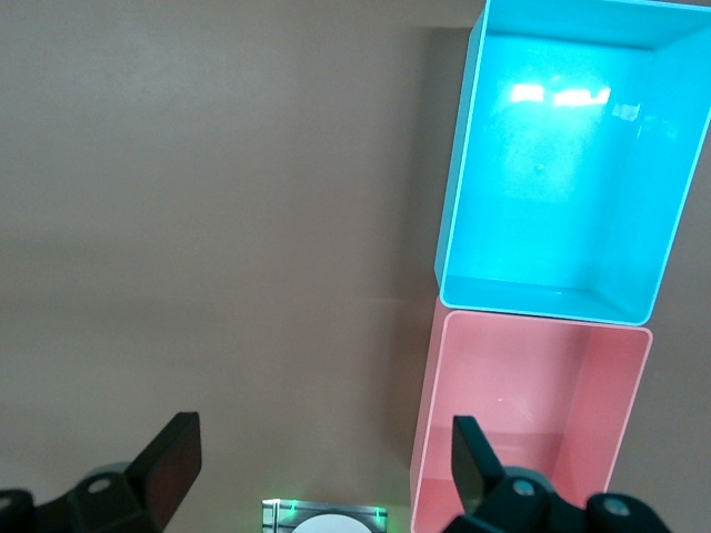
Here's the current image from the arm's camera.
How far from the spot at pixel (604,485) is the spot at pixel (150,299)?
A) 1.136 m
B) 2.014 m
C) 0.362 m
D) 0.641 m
D)
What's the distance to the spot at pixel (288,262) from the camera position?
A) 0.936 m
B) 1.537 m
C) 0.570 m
C)
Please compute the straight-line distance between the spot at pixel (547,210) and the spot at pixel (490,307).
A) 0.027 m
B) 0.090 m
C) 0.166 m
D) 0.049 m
C)
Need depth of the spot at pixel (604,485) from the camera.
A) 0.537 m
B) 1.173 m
A)
